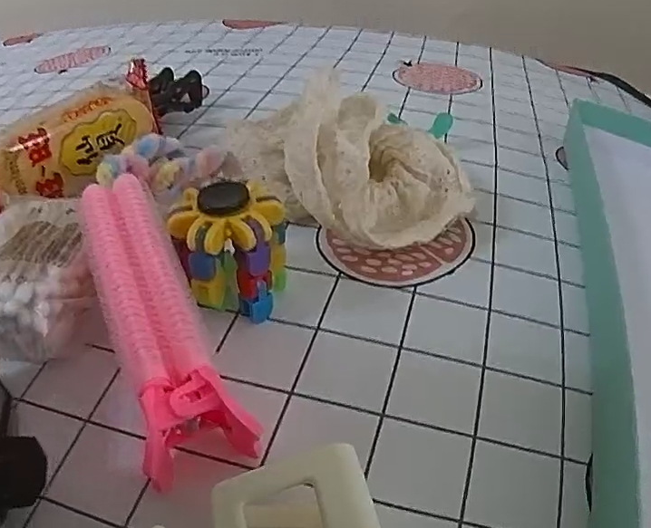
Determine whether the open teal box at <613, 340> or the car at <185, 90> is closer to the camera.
The open teal box.
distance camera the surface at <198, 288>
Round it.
Roughly 19 centimeters.
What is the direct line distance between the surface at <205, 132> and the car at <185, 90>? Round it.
Roughly 4 centimeters.
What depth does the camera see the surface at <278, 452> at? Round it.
Roughly 15 centimeters.
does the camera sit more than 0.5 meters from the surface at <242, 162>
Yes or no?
No.
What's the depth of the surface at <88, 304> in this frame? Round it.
Roughly 18 centimeters.
